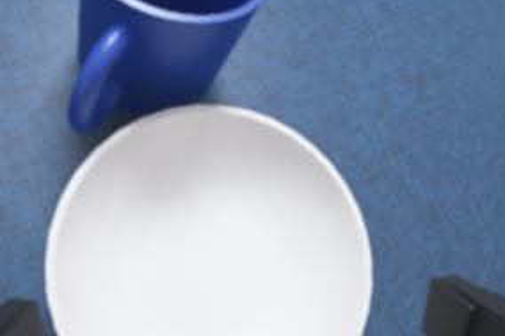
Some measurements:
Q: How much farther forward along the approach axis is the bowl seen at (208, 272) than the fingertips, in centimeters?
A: 9.0 cm forward.
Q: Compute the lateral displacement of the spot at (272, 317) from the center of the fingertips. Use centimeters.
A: Just about 2.7 cm right.
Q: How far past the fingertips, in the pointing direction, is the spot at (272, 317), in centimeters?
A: 8.6 cm ahead.
